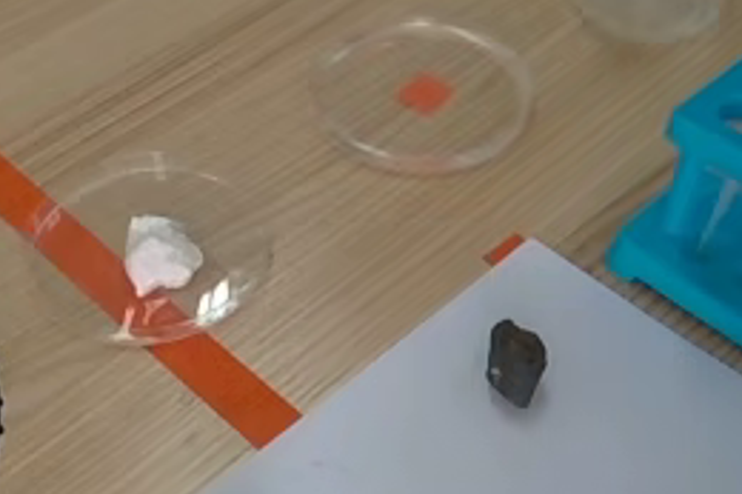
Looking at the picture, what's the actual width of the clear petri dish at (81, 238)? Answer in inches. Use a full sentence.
The span of the clear petri dish at (81, 238) from edge to edge is 3.5in.

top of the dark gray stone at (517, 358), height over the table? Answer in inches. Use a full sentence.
The top of the dark gray stone at (517, 358) is 0.8in above the table.

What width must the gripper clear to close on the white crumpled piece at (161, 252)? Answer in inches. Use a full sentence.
The width across the white crumpled piece at (161, 252) works out to 1.1in.

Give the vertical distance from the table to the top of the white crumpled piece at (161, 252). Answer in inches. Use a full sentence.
The top of the white crumpled piece at (161, 252) is 0.6in above the table.

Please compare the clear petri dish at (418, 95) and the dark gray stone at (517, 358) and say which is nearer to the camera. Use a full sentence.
Checking the clear petri dish at (418, 95) against the dark gray stone at (517, 358), the one with less depth is the dark gray stone.

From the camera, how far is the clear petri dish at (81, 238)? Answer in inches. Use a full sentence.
From the viewpoint of this photo, the clear petri dish at (81, 238) is 16.9in away.

